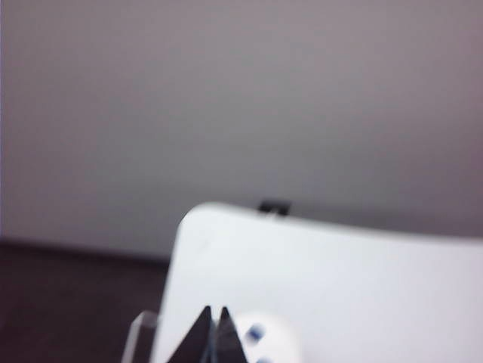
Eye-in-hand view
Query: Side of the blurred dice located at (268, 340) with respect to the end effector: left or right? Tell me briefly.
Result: The blurred dice located at (268, 340)? right.
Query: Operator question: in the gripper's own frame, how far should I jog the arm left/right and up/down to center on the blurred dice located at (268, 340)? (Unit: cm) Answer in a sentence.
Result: Aligning the claw with the blurred dice located at (268, 340) in the tool frame takes 2.8 cm right and 22.5 cm down.
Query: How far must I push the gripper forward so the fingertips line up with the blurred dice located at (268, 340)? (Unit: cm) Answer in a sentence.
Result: The blurred dice located at (268, 340) is 16.0 cm ahead.
